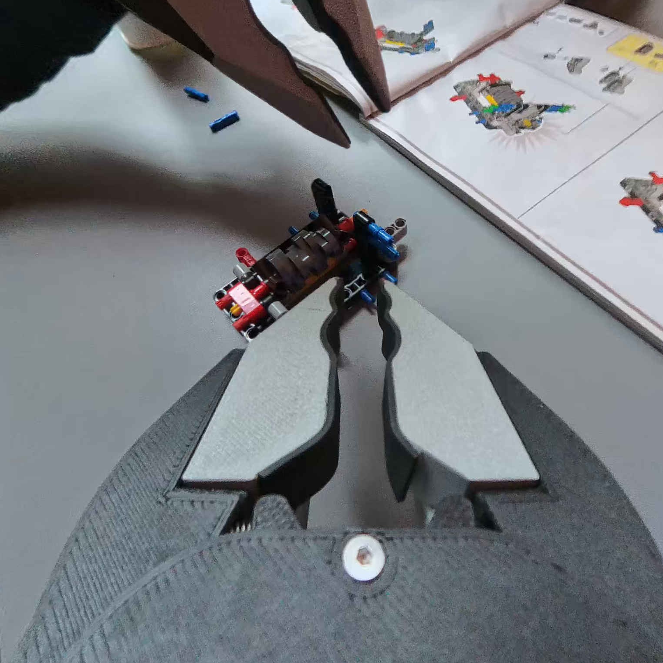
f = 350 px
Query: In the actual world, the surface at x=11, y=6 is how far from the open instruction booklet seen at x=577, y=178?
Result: 12.7 inches
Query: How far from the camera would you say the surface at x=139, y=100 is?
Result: 12.2 inches
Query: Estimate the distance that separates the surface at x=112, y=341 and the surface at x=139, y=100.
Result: 9.1 inches
